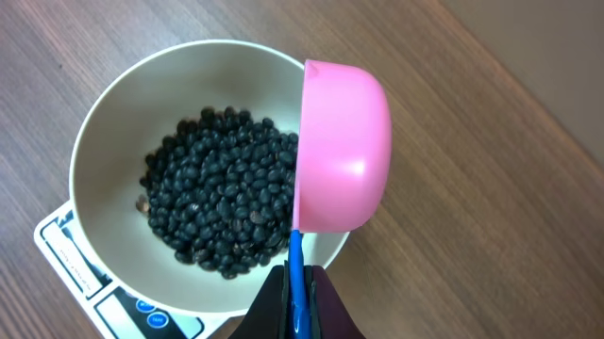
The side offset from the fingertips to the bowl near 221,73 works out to 5.7 centimeters left.
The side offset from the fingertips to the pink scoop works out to 1.4 centimeters right.
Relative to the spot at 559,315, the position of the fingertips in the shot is higher.
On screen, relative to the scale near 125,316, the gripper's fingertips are higher.
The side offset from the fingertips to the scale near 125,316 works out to 13.1 centimeters left.
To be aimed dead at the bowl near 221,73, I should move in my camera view up.
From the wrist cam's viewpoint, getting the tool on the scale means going down.
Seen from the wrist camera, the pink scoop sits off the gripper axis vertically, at 3.9 centimeters up.
